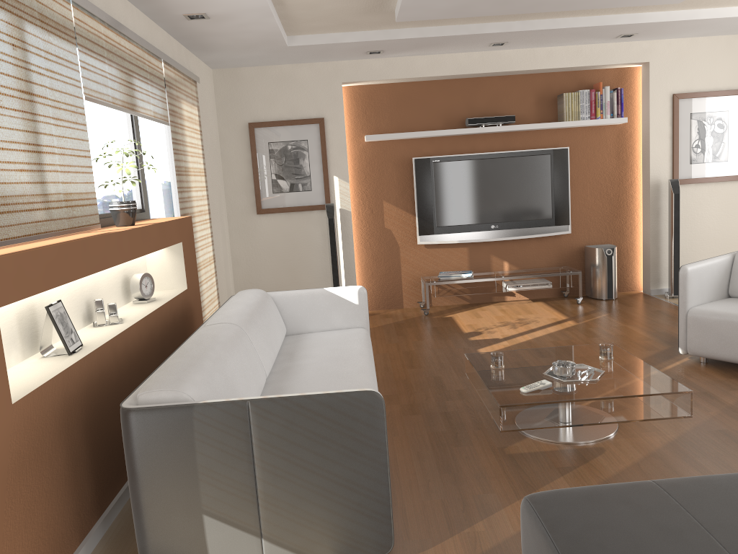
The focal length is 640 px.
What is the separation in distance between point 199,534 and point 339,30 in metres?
4.23

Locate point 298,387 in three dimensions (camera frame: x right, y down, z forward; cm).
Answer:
(-35, 55, 317)

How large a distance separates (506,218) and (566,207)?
625 mm

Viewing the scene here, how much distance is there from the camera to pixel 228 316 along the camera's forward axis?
338cm

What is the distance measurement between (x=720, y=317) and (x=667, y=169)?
278cm

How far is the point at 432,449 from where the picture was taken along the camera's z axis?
3231 mm

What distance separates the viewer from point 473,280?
20.7 feet

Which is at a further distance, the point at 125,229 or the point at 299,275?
the point at 299,275

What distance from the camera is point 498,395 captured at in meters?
3.07

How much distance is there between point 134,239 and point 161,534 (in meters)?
1.62

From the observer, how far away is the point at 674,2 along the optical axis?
15.6ft

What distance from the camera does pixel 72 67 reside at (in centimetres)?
289

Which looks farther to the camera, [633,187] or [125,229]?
[633,187]

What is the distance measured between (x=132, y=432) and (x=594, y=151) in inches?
225

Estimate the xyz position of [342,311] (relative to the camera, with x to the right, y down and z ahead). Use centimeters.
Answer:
(-18, 23, 433)

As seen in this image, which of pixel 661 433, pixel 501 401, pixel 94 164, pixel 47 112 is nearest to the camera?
pixel 47 112

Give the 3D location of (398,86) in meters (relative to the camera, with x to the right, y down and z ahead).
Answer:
(0.29, -1.91, 6.43)

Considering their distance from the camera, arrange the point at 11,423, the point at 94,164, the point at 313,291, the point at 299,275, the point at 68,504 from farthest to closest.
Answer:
the point at 299,275, the point at 313,291, the point at 94,164, the point at 68,504, the point at 11,423

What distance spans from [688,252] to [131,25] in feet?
18.2

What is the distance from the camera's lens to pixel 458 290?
659 centimetres

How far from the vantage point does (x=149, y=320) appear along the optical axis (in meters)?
3.45

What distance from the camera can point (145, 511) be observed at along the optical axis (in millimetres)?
2202
